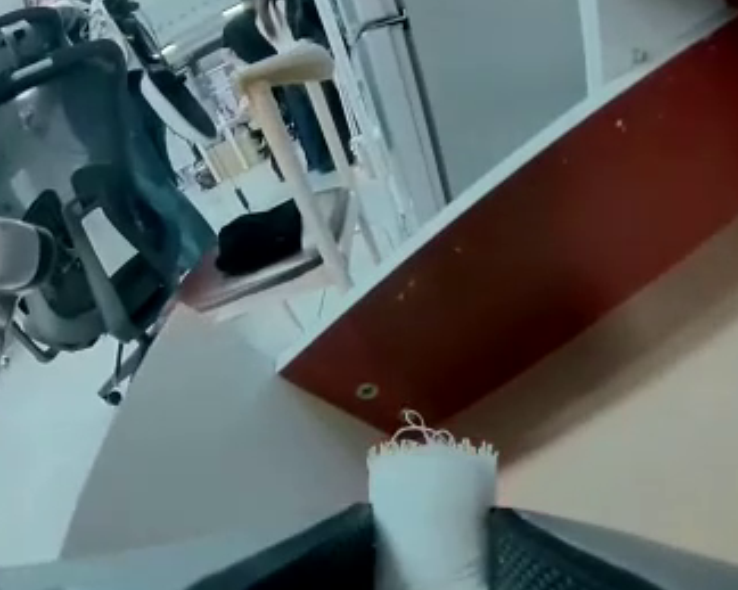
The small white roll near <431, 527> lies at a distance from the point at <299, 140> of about 127 inches.
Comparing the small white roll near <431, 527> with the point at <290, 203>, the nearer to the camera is the small white roll near <431, 527>.
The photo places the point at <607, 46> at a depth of 4 inches.
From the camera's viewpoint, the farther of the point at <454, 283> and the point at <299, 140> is the point at <299, 140>.
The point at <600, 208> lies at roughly 5 inches from the camera.
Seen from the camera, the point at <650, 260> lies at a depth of 6 inches.
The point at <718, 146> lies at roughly 4 inches from the camera.
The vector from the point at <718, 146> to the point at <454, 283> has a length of 6 inches.
